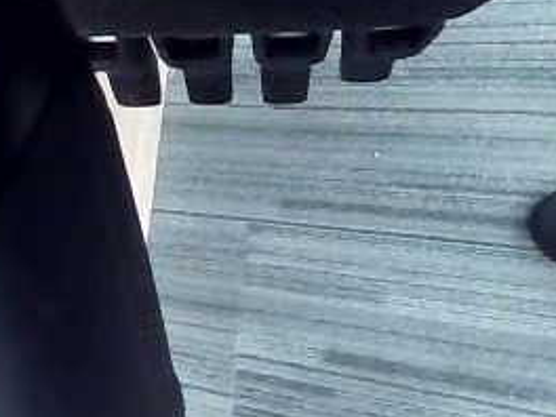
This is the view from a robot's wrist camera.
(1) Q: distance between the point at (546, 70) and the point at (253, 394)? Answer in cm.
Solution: 40.7 centimeters
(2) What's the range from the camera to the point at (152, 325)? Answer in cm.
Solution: 7.8 centimeters
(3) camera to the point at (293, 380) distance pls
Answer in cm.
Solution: 63.1 centimeters
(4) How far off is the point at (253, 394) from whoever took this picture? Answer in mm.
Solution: 641 millimeters
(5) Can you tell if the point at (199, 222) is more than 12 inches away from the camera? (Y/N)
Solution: Y
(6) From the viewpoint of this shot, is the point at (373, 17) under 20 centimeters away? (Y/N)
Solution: Y
